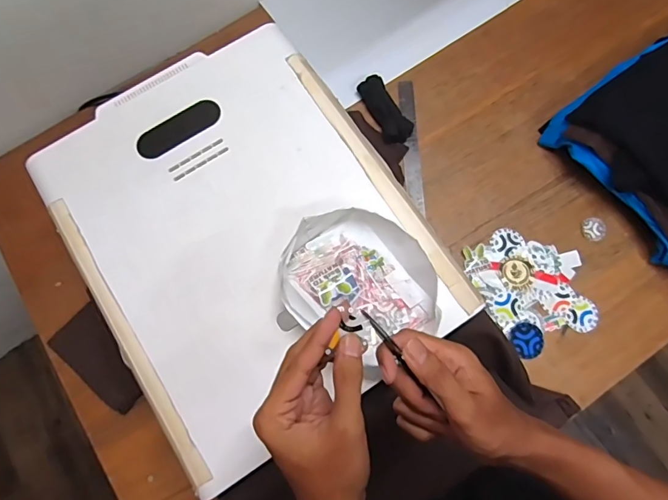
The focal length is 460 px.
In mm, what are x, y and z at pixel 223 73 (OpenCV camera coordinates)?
(-154, -246, 647)

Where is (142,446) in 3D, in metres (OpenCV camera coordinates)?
(-0.280, 0.289, 0.691)

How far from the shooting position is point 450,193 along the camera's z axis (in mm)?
776

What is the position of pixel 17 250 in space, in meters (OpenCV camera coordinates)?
(-0.536, 0.001, 0.798)

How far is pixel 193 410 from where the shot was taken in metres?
0.55

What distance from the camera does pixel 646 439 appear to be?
1.37m

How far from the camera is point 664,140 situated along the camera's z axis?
0.67 metres

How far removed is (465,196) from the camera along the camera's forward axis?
0.78 meters

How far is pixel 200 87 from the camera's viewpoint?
648 mm

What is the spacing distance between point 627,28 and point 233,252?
0.82m

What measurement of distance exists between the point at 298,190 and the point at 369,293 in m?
0.17

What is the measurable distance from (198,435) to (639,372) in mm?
1396

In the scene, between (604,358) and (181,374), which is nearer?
(181,374)

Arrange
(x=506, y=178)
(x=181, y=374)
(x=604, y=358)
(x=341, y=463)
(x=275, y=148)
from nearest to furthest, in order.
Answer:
(x=341, y=463)
(x=181, y=374)
(x=275, y=148)
(x=604, y=358)
(x=506, y=178)

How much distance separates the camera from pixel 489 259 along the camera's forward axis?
0.73 metres

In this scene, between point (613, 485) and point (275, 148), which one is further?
point (275, 148)

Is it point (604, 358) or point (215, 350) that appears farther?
point (604, 358)

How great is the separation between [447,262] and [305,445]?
0.33 m

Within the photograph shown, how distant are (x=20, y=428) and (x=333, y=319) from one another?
1.62m

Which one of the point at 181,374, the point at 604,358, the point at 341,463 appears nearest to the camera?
the point at 341,463

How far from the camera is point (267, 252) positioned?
1.925 ft

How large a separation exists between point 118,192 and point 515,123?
0.64 metres

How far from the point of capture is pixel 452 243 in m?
0.75
